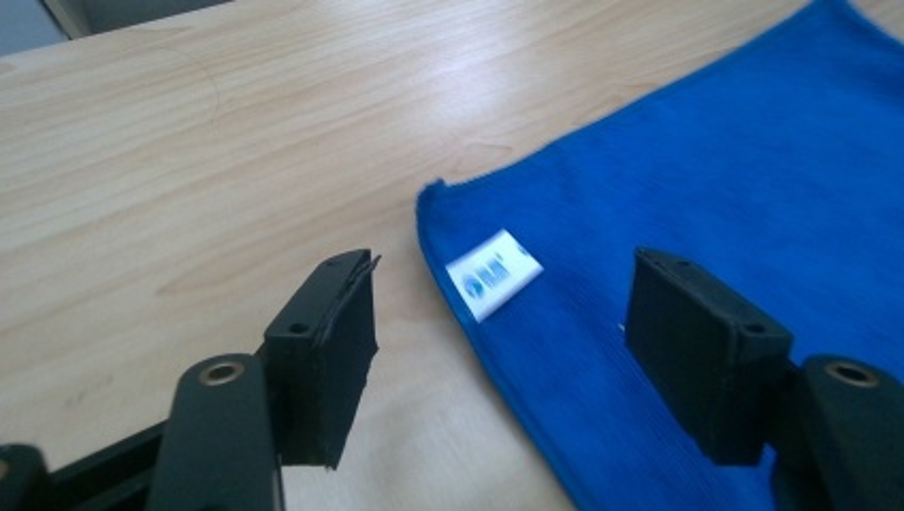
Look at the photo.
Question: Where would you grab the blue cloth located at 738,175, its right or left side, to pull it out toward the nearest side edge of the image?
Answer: Right

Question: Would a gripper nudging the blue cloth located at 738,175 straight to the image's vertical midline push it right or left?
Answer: Left

